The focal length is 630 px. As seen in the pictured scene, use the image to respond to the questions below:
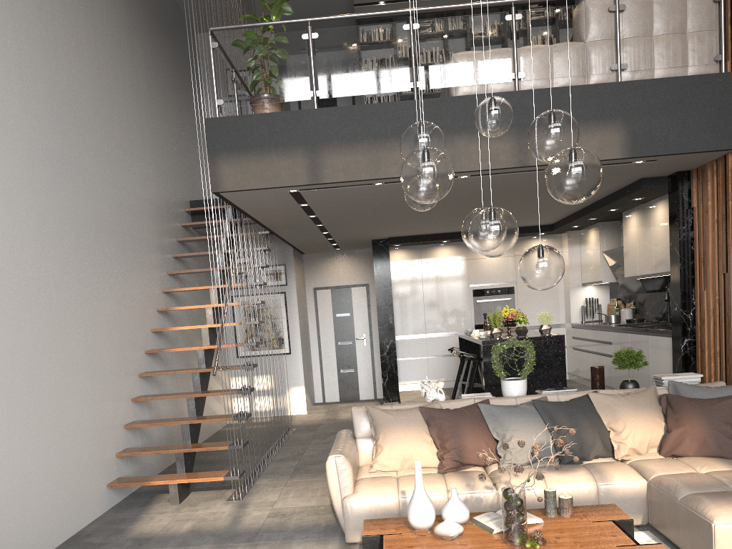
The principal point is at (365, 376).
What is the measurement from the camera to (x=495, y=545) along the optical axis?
3130 millimetres

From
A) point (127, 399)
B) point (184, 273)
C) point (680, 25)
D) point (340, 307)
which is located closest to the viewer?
point (680, 25)

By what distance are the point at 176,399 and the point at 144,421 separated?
1.39m

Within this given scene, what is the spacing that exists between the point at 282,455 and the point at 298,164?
3.35 metres

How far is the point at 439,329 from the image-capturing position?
32.8 ft

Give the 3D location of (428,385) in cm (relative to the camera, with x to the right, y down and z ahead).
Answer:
(52, 8, 524)

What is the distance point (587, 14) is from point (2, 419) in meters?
5.35

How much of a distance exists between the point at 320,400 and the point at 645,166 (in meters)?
7.01

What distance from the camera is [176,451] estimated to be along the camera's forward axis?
570 cm

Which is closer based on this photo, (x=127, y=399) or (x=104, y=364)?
(x=104, y=364)

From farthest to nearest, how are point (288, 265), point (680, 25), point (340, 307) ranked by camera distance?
1. point (340, 307)
2. point (288, 265)
3. point (680, 25)

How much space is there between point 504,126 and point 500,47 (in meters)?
2.97

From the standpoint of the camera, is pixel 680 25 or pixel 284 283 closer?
pixel 680 25

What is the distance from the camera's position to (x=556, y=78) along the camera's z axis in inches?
203

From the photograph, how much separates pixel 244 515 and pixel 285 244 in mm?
5714

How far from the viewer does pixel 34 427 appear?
4473mm

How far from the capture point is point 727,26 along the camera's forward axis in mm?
5091

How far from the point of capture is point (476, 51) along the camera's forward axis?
5.12 metres

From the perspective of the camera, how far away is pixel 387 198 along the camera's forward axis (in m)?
6.12

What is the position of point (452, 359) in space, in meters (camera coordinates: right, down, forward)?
(1.38, -0.28, 10.04)

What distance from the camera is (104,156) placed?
19.5ft

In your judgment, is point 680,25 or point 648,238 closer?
point 680,25

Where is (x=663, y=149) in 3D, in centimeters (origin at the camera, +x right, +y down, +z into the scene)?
(241, -184, 508)
